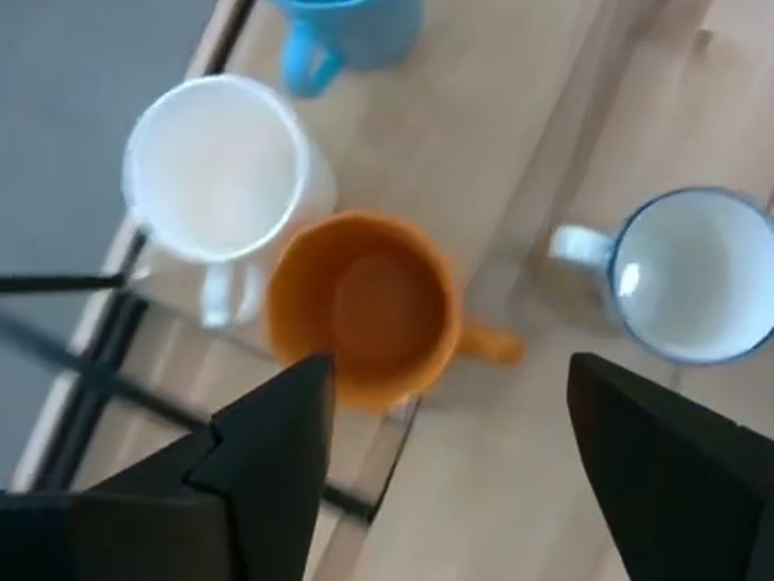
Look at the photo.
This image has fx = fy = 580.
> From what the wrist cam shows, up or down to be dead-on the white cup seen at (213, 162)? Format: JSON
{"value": "up"}
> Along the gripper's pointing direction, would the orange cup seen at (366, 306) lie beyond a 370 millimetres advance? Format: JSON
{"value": false}
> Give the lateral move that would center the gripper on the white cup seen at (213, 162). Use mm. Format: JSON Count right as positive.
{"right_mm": -97}
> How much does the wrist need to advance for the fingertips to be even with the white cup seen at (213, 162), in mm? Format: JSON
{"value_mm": 171}
